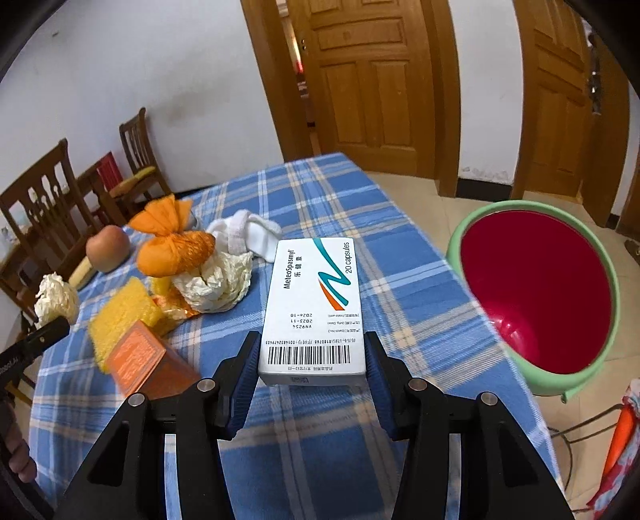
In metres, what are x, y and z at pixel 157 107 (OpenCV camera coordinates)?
(-1.082, -1.143, 1.146)

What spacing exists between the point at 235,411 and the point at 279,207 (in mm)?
261

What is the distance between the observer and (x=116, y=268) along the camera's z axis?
0.29 meters

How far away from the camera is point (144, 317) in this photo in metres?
0.15

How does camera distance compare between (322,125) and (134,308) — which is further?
(322,125)

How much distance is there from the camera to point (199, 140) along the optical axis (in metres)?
1.33

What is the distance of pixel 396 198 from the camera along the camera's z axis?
1261 millimetres

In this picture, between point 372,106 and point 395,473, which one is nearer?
point 395,473

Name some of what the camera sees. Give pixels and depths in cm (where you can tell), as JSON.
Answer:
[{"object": "orange box", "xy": [138, 356], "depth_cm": 12.0}, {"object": "white medicine box", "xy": [314, 304], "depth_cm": 12.3}, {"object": "white cloth", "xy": [248, 232], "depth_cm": 21.1}, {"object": "yellow foam net", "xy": [124, 320]}, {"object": "bin", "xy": [532, 288]}]

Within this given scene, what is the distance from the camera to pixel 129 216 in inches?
51.12

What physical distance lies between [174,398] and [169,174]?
2.04 meters

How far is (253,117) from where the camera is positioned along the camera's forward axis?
1.16 meters

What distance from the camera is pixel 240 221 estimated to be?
0.20 metres

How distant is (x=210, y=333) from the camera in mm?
178

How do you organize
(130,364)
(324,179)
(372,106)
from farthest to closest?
(372,106)
(324,179)
(130,364)

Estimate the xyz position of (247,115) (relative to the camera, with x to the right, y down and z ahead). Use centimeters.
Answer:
(-37.9, -89.7, 115.2)

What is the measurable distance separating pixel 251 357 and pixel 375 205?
0.714ft

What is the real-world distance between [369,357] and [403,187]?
1.43 meters
